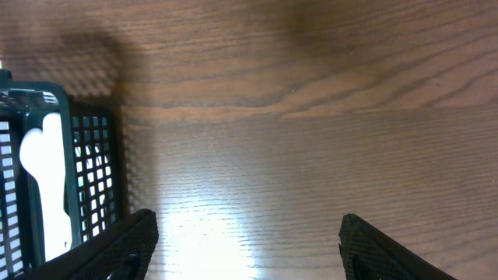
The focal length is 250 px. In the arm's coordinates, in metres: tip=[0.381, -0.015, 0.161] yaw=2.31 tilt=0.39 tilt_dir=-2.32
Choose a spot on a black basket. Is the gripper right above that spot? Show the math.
Black basket: at (19, 195)
Where the gripper would land: (253, 166)
Offset right in the picture ≈ -0.246 m
Offset up in the picture ≈ -0.033 m
Picture right, in the arm's axes = (cos(yaw), sin(yaw)) = (cos(2.31), sin(2.31)) = (-0.674, 0.739)
Picture up, in the arm's axes = (-sin(yaw), cos(yaw)) = (-0.739, -0.674)
Move = offset right * picture right + offset up * picture up = -0.246 * (-0.674, 0.739) + (-0.033) * (-0.739, -0.674) = (0.190, -0.160) m
Target = tip + move = (0.381, -0.015) + (0.190, -0.160) = (0.571, -0.175) m
Length of the move = sqrt(0.190^2 + (-0.160)^2) = 0.248 m
Lined up (within 0.02 m)? 0.248 >= 0.02, so no
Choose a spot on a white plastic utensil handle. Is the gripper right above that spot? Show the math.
White plastic utensil handle: at (42, 148)
Where the gripper would land: (253, 166)
Offset right in the picture ≈ -0.221 m
Offset up in the picture ≈ 0.017 m
Picture right, in the arm's axes = (cos(yaw), sin(yaw)) = (cos(2.31), sin(2.31)) = (-0.674, 0.739)
Picture up, in the arm's axes = (-sin(yaw), cos(yaw)) = (-0.739, -0.674)
Move = offset right * picture right + offset up * picture up = -0.221 * (-0.674, 0.739) + 0.017 * (-0.739, -0.674) = (0.136, -0.175) m
Target = tip + move = (0.381, -0.015) + (0.136, -0.175) = (0.517, -0.190) m
Length of the move = sqrt(0.136^2 + (-0.175)^2) = 0.222 m
Lined up (within 0.02 m)? 0.222 >= 0.02, so no
